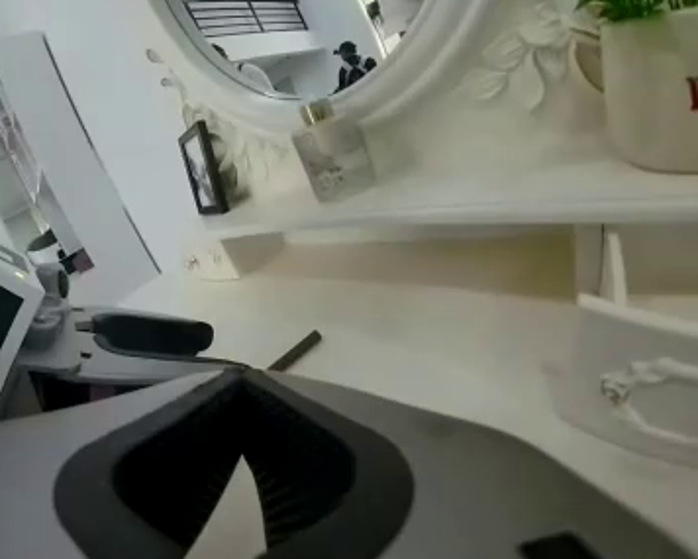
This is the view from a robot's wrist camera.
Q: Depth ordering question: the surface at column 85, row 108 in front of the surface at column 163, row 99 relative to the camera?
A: No.
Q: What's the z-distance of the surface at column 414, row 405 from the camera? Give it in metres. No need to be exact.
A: 0.19 metres.
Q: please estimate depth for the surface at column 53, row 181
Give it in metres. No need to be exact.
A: 0.74 metres.
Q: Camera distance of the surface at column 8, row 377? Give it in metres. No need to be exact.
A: 0.06 metres.
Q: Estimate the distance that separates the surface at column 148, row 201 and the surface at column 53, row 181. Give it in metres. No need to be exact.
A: 0.52 metres.
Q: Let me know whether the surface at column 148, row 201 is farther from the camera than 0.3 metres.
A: Yes.
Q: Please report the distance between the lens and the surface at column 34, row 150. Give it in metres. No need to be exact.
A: 0.65 metres.
